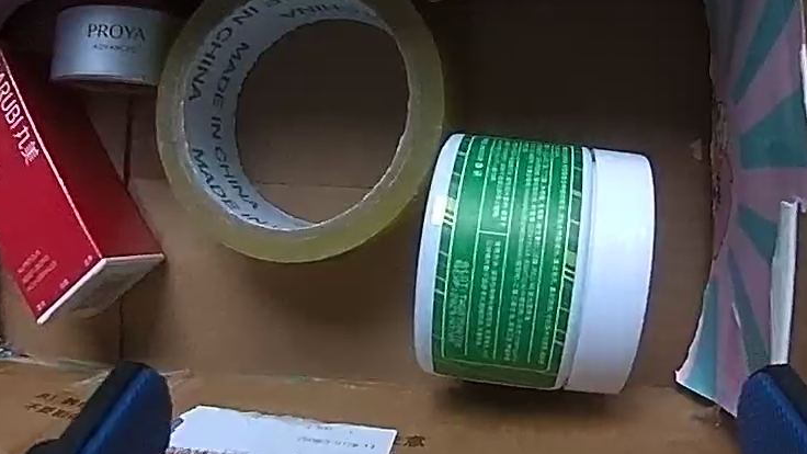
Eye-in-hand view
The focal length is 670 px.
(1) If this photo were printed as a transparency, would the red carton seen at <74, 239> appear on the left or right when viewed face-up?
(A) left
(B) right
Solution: A
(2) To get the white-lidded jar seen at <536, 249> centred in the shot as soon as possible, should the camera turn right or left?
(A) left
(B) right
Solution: B
